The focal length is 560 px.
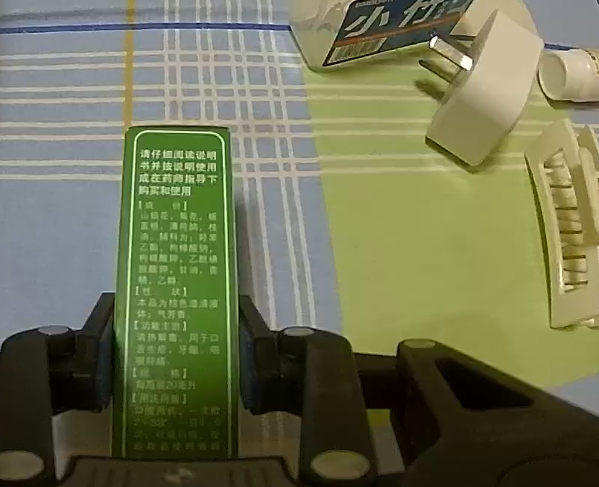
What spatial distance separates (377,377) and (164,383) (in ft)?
0.165

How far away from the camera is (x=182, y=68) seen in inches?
8.75

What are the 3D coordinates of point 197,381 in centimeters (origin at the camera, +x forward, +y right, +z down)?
(12.5, -2.3, 3.2)

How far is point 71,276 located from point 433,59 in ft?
0.572

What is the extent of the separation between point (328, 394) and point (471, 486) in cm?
3.0

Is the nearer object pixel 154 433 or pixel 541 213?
pixel 154 433

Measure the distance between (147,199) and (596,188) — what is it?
0.168m

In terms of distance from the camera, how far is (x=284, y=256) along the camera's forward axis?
205mm

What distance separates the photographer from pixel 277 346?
11.7cm

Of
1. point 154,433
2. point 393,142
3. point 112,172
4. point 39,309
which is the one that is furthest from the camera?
point 393,142

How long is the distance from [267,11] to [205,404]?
0.613ft

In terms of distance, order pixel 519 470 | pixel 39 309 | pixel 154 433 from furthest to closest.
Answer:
pixel 39 309, pixel 154 433, pixel 519 470

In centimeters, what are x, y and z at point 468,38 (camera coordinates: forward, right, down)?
(26.9, 9.3, -10.3)

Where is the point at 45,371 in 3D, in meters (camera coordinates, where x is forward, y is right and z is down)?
(0.085, -0.041, 0.023)

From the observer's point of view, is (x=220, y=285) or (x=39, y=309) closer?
(x=220, y=285)

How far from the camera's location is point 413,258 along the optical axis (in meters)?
0.217

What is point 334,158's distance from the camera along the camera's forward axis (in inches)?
8.84

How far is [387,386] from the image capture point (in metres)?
0.103

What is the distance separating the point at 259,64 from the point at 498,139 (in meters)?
0.107

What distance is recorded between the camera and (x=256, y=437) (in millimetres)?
176

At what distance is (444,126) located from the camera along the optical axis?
0.730ft

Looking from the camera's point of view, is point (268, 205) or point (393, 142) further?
point (393, 142)

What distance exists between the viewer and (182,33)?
0.750 ft
